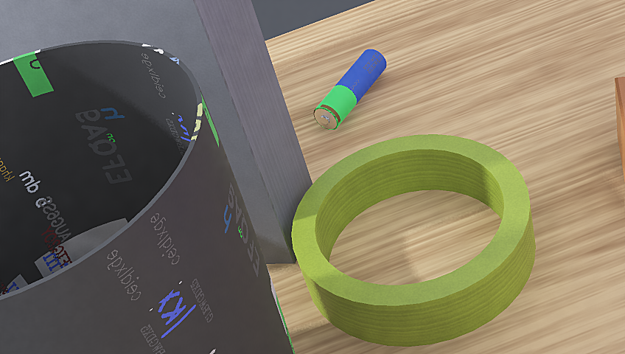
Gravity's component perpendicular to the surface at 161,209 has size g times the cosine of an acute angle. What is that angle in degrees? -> 90 degrees
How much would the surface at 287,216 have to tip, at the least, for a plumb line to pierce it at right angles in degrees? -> 90 degrees
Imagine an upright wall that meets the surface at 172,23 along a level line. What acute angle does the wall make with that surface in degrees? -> 0 degrees
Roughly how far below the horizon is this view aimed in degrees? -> 40 degrees
